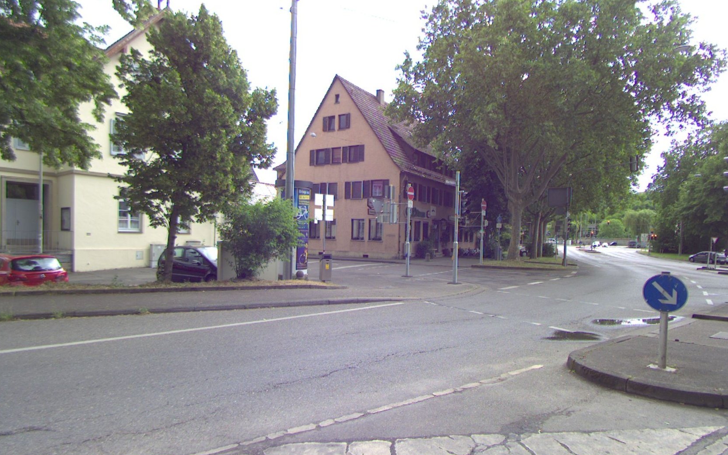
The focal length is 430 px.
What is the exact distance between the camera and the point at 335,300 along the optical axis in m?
9.99

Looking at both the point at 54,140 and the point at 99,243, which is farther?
the point at 99,243

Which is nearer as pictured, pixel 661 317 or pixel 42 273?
pixel 661 317

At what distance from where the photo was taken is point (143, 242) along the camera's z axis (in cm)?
2255

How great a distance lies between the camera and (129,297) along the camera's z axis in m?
8.61

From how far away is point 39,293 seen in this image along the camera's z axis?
856 cm

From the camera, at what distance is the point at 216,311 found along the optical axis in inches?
324

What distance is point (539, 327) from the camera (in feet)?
25.7

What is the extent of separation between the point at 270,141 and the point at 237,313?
5207mm

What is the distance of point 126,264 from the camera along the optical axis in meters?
21.7

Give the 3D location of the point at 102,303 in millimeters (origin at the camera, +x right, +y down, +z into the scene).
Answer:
(-4909, 1379, 7884)

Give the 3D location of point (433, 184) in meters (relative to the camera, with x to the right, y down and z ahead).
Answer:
(6.08, -3.67, 38.39)

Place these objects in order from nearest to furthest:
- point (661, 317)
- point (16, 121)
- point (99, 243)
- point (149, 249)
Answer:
point (661, 317) < point (16, 121) < point (99, 243) < point (149, 249)

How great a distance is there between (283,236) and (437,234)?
2821 centimetres

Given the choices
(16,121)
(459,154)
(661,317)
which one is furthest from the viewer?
(459,154)

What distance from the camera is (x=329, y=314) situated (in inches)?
336

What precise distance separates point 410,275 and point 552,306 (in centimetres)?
826

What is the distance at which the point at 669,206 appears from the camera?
6589cm

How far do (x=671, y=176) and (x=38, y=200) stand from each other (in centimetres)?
9309

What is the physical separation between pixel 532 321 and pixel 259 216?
728 cm

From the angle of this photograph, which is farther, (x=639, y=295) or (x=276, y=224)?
(x=276, y=224)

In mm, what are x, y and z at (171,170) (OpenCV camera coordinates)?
(-4642, -1308, 10245)

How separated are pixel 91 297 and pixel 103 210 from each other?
48.8 ft
